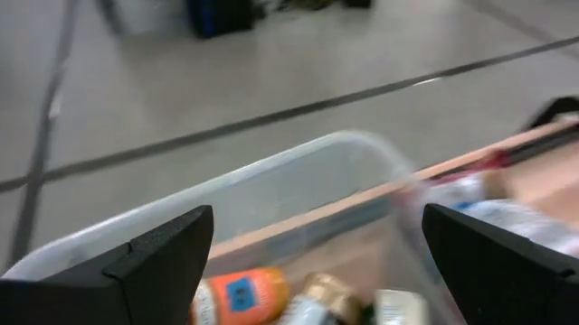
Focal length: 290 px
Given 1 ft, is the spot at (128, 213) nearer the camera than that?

yes

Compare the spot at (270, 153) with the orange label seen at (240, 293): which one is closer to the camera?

the orange label seen at (240, 293)

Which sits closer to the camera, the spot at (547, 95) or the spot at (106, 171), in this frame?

the spot at (106, 171)

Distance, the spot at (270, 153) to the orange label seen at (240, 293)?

4.3 ft

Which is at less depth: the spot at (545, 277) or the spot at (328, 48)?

the spot at (545, 277)

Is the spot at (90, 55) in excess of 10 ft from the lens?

no

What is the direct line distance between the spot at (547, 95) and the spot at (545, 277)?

8.0 ft

